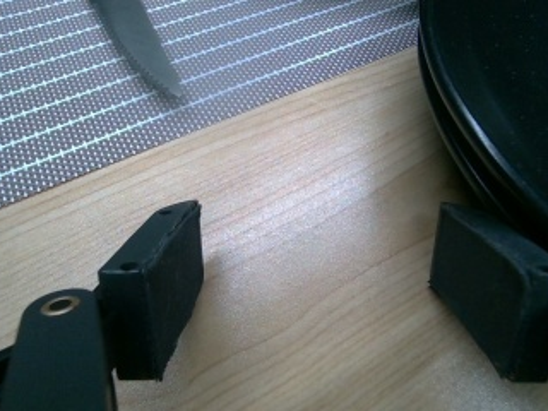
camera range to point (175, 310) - 3.0 in
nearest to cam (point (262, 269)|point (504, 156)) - Point (504, 156)
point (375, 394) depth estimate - 3.6 in
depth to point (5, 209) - 4.6 in
